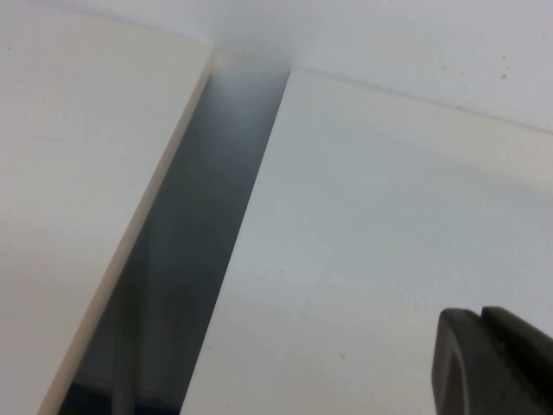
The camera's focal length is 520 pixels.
lens-to-surface at (x=268, y=303) distance (centimeters): 31.2
Euclidean distance the surface at (x=191, y=175) to the surface at (x=462, y=175) (centimeters): 34.3
the surface at (x=187, y=210) to the surface at (x=268, y=303) straight line (centimeters): 41.8
est. distance the surface at (x=502, y=38) to the surface at (x=543, y=195) (centimeters): 16.7
the surface at (x=191, y=175) depth (from camera) (centimeters): 67.5
